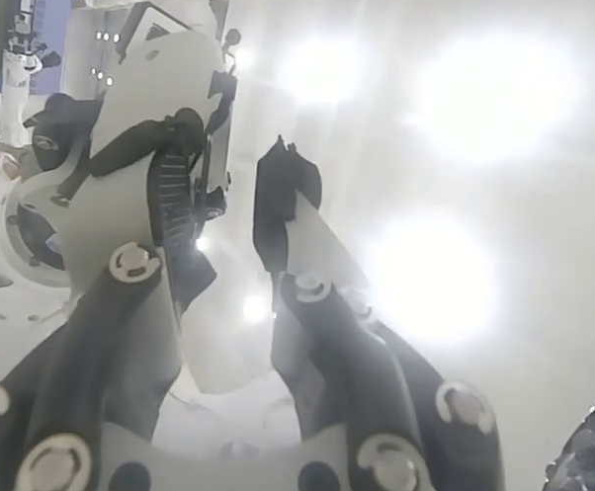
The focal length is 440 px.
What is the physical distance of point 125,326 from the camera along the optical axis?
0.261 feet

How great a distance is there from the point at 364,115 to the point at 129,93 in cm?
575.8

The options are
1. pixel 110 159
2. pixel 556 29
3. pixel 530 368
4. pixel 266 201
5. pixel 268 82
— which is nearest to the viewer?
pixel 266 201

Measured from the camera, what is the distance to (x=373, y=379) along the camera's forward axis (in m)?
0.081

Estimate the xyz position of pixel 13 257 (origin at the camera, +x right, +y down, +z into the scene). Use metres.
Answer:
(-0.159, 0.006, 0.227)

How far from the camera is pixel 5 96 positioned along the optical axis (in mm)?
1789

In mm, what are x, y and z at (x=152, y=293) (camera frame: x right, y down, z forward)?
(-29, 9, 86)

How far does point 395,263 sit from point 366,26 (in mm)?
3009

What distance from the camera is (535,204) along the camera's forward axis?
4492mm

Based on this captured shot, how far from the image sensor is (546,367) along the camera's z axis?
464.9cm

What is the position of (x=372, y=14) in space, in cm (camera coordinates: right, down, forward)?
(91.6, -299.2, 538.8)

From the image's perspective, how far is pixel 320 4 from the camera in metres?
5.696

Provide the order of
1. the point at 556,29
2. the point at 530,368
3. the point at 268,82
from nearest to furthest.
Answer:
the point at 556,29 → the point at 530,368 → the point at 268,82

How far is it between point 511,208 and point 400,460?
5.004 meters

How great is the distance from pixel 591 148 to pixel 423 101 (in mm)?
1643

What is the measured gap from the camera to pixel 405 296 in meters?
5.503

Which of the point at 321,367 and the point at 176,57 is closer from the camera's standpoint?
the point at 321,367

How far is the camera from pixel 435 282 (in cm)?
524.0

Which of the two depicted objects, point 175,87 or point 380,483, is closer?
point 380,483

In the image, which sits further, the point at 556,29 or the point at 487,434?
the point at 556,29

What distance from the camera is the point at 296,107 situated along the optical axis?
603.1cm

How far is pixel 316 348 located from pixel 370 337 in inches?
0.39

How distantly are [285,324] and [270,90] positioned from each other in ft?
21.481
